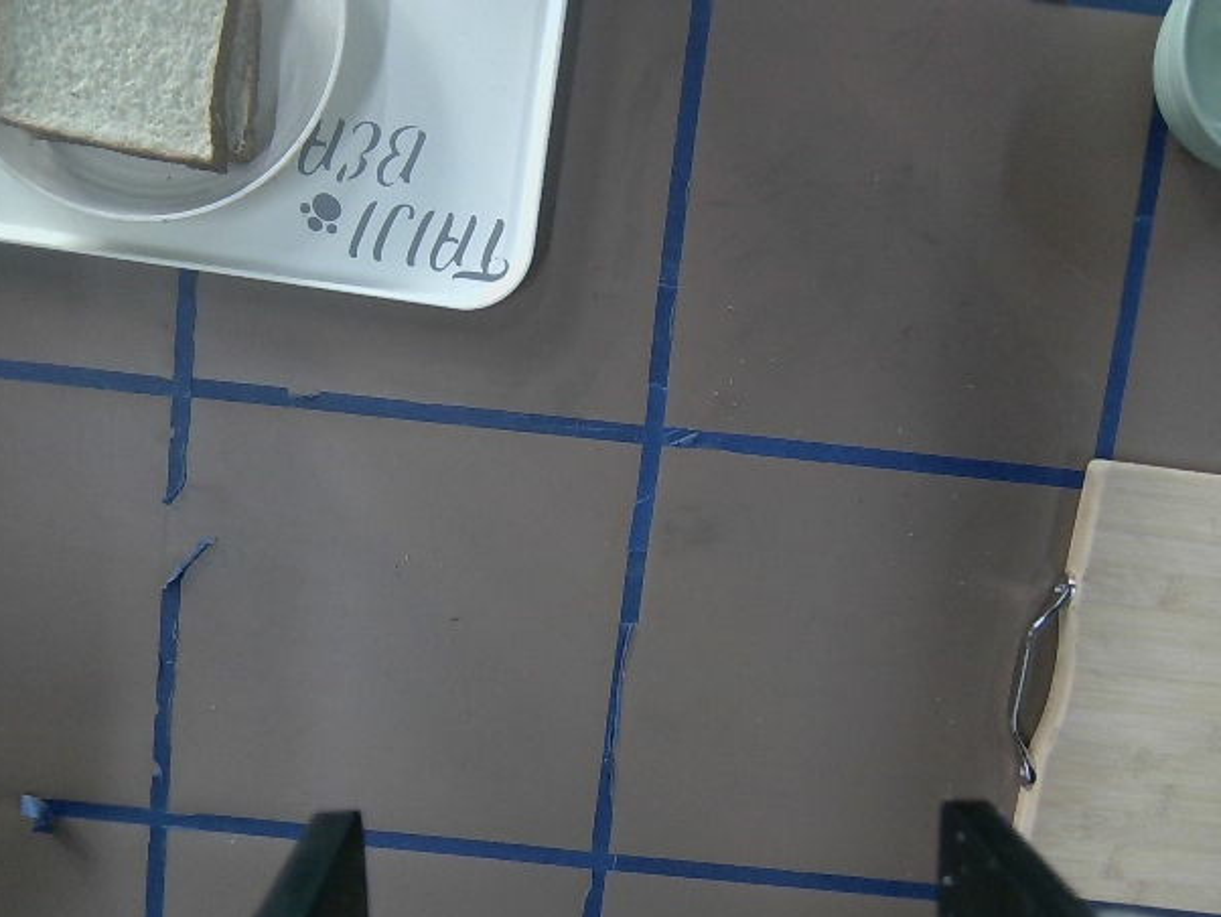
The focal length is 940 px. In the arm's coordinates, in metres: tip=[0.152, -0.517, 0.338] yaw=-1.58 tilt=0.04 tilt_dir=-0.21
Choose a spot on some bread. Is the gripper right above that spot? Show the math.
Bread: at (151, 80)
Going straight down, the gripper lands at: (596, 550)
Error right in the image: about -0.199 m
Error up in the image: about 0.228 m
Image right, in the arm's axes = (cos(yaw), sin(yaw)) = (cos(-1.58), sin(-1.58)) = (-0.009, -1.000)
Image up, in the arm's axes = (-sin(yaw), cos(yaw)) = (1.000, -0.009)
Move = error right * image right + error up * image up = -0.199 * (-0.009, -1.000) + 0.228 * (1.000, -0.009) = (0.230, 0.197) m
Target = tip + move = (0.152, -0.517) + (0.230, 0.197) = (0.382, -0.320) m
Distance to move = sqrt(0.230^2 + 0.197^2) = 0.303 m
Lined up (within 0.02 m)? 0.303 >= 0.02, so no
